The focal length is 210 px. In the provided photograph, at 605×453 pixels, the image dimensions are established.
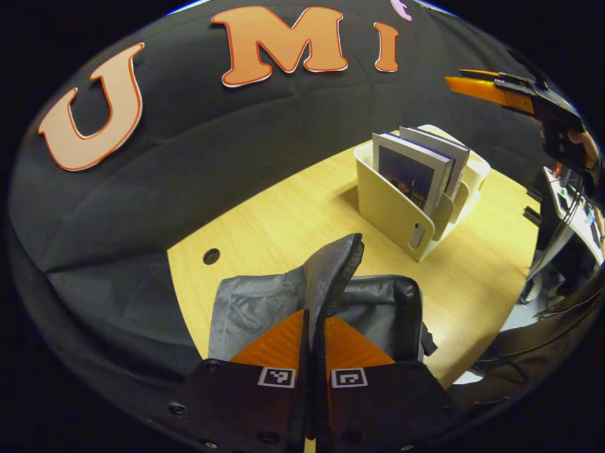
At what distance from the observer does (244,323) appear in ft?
1.124

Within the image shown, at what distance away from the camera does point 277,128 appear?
54.1 centimetres

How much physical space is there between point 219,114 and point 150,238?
48.6 cm

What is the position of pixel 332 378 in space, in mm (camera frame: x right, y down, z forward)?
(11, 69, 58)

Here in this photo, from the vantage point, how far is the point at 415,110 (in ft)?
2.604

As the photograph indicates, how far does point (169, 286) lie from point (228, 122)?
0.687 meters

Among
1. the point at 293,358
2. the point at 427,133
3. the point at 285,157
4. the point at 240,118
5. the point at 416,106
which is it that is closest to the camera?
the point at 293,358

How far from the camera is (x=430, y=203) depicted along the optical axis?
1.083ft

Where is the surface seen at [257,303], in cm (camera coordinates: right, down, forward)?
(-9.2, 17.4, 37.4)

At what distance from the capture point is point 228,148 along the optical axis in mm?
503

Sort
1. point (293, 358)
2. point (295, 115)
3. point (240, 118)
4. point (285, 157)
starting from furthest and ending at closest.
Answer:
point (285, 157), point (295, 115), point (240, 118), point (293, 358)

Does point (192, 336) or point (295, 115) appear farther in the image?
point (295, 115)

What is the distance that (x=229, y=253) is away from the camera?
0.533m

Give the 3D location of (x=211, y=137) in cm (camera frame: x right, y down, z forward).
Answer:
(-24.0, -26.6, 44.9)

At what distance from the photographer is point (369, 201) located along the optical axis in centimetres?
46.2

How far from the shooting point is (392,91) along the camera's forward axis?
618 mm

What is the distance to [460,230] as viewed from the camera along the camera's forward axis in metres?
0.428

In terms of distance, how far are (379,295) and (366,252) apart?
138mm

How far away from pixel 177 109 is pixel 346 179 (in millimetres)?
570

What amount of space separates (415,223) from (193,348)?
2.890ft

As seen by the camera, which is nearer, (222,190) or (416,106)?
(222,190)

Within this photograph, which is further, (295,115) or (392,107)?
(392,107)

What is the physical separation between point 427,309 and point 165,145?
0.732 metres
